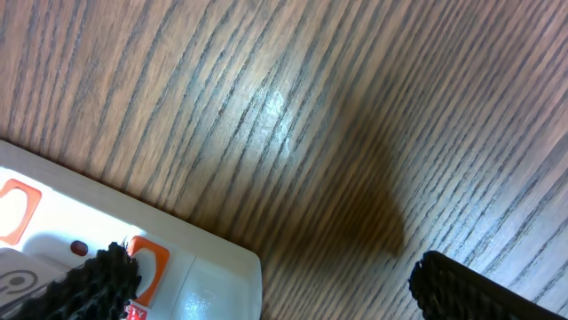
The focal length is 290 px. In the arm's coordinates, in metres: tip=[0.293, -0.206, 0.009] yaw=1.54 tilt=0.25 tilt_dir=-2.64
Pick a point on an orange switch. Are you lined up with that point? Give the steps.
Orange switch: pixel (20, 225)
Going straight down, the gripper lands at: (287, 235)
Offset right in the picture ≈ -0.095 m
Offset up in the picture ≈ 0.008 m
Picture right, in the arm's axes = (cos(yaw), sin(yaw)) = (cos(1.54), sin(1.54)) = (0.031, 1.000)
Picture up, in the arm's axes = (-sin(yaw), cos(yaw)) = (-1.000, 0.031)
Move = offset right × picture right + offset up × picture up = -0.095 × (0.031, 1.000) + 0.008 × (-1.000, 0.031) = (-0.011, -0.095) m
Goal = tip + move = (0.293, -0.206) + (-0.011, -0.095) = (0.282, -0.301) m
Length of the move = √((-0.011)² + (-0.095)²) = 0.096 m
Lined up (within 0.02 m)? 0.096 ≥ 0.02, so no
